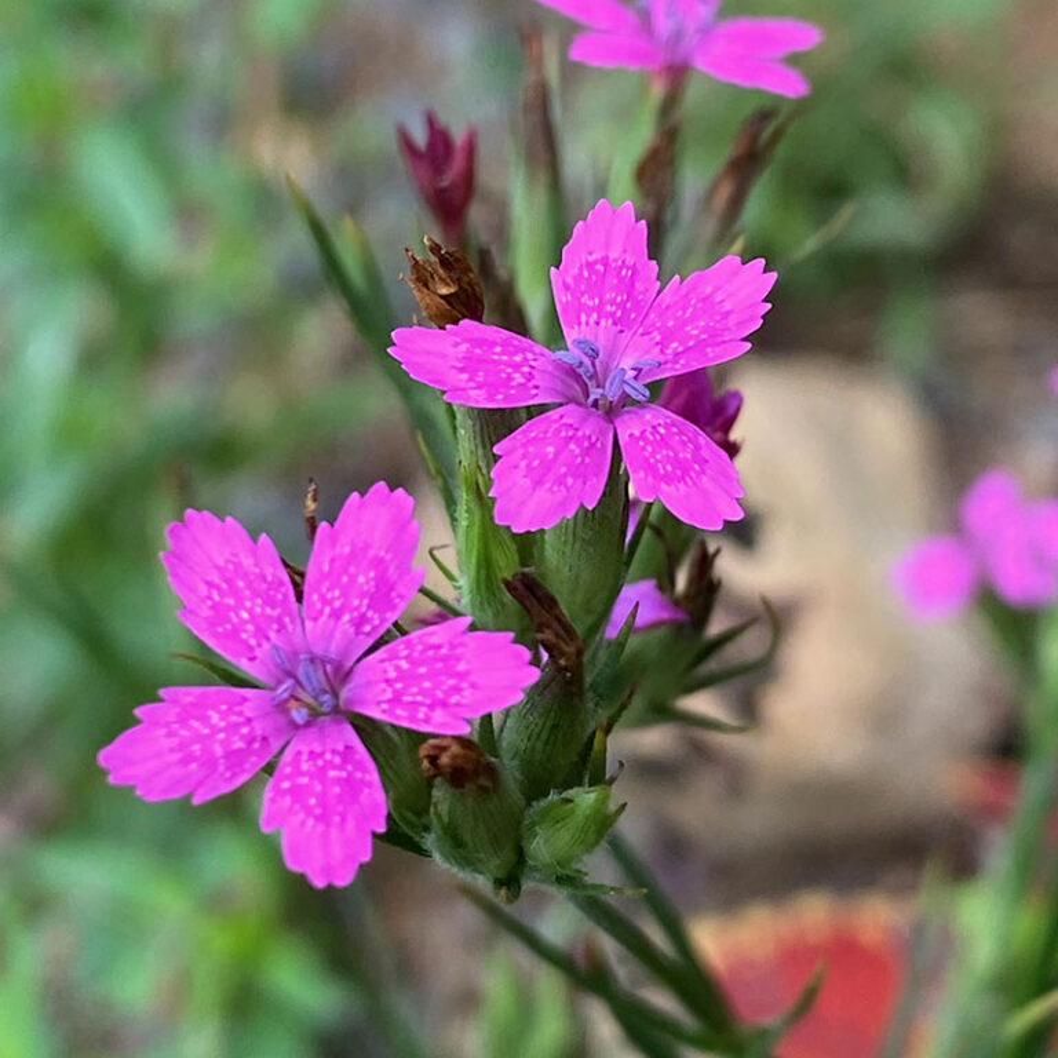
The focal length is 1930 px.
1. How far from the camera would you say the flower bud at pixel column 547, row 701 is? Measure in inches. Use a full sentence.
Looking through the camera, the flower bud at pixel column 547, row 701 is about 3.3 in away.
2. How much extra distance from the camera does the blurred rock at pixel column 831, row 657 have compared with the pink petal at pixel column 197, row 743? Measure in inches. Use a full sentence.
The blurred rock at pixel column 831, row 657 is farther from the camera than the pink petal at pixel column 197, row 743 by 5.0 in.
3. Can you tell if the pink five-petaled flower at pixel column 310, row 677 is closer to the camera than the red object at pixel column 442, row 174? Yes or no?
Yes.
4. distance camera the slender green stem at pixel column 605, row 988
Measure in inches. Use a full sentence.
Relative to the camera, the slender green stem at pixel column 605, row 988 sits at a depth of 3.8 in.
5. Compare the spot at column 537, row 792 with the spot at column 825, row 601: which one is closer to the camera? Use a full sentence.
The spot at column 537, row 792 and the spot at column 825, row 601 differ in depth, and the closer of them is the spot at column 537, row 792.
